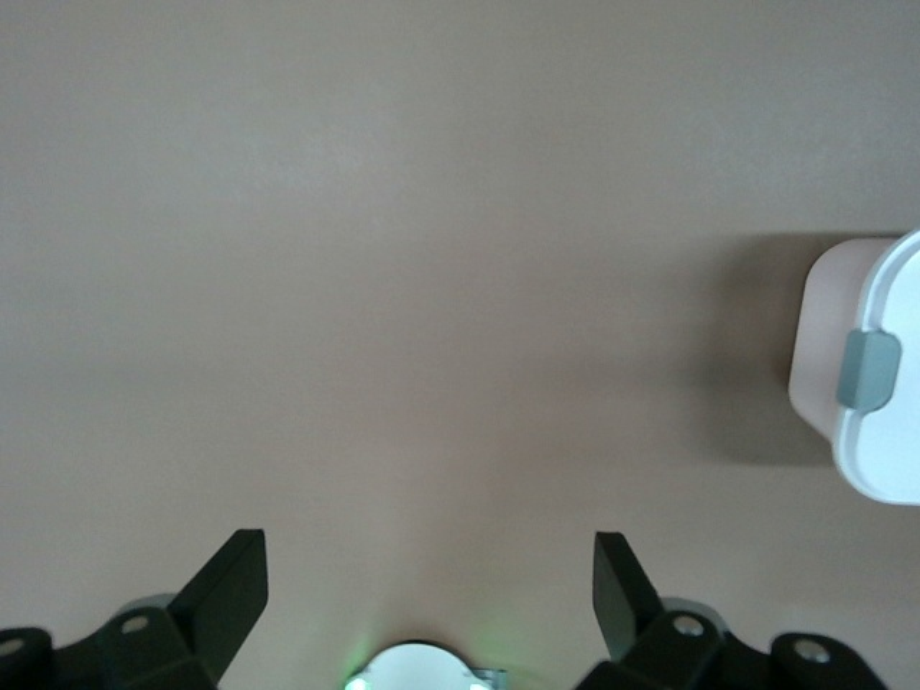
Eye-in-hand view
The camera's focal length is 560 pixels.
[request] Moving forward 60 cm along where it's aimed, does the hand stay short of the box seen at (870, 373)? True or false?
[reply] False
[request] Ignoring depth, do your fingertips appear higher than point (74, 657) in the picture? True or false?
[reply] True
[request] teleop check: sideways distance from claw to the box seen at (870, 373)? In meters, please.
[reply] Right by 0.330 m
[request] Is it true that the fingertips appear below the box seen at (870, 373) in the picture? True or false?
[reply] True
